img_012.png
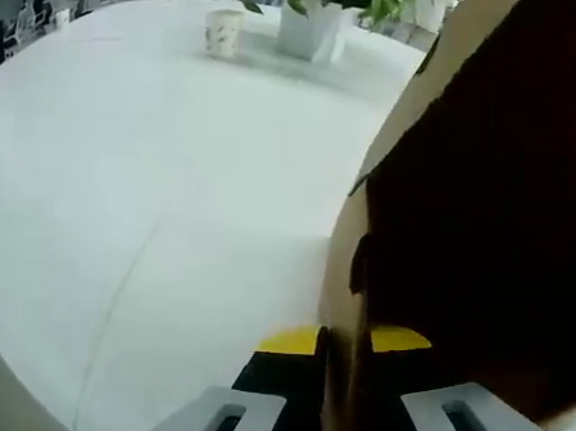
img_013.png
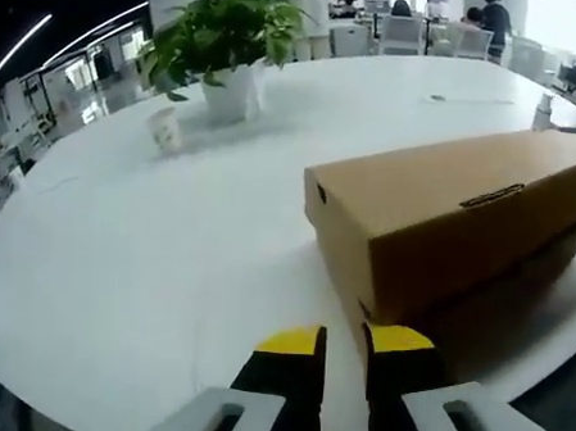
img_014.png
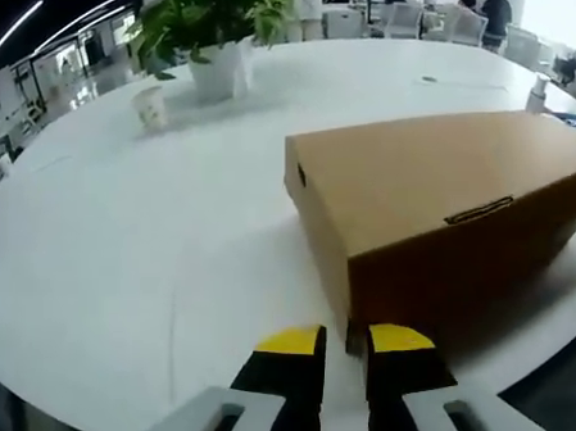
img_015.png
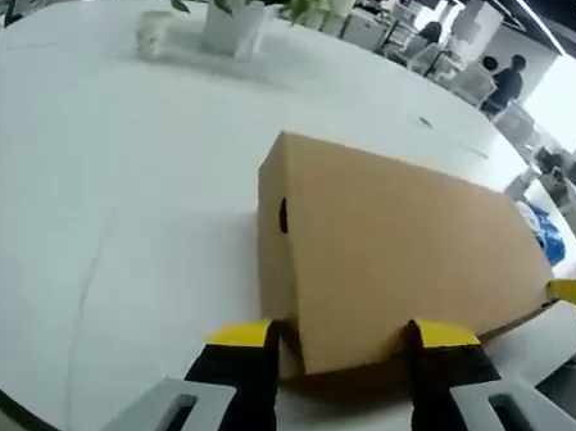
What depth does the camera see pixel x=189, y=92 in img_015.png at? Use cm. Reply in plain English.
The depth is 35.2 centimetres.

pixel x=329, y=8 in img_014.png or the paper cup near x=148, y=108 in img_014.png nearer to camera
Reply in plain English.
Should be the paper cup near x=148, y=108 in img_014.png.

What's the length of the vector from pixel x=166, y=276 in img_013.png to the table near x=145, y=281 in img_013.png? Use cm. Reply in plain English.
Close to 3.1 centimetres.

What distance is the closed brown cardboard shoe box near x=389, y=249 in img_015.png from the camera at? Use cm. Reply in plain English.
14.0 centimetres, roughly.

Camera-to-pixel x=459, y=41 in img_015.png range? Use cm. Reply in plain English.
265.1 centimetres, roughly.

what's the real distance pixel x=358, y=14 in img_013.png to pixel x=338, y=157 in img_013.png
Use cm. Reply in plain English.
I'd say 524.7 centimetres.

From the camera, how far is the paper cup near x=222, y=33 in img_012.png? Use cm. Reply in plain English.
It's 38.1 centimetres away.

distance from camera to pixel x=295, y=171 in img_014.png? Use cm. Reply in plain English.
The depth is 19.0 centimetres.

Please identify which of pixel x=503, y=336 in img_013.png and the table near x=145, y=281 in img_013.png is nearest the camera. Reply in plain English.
The closer one is pixel x=503, y=336 in img_013.png.

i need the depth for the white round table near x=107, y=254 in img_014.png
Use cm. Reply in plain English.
Roughly 28.1 centimetres.

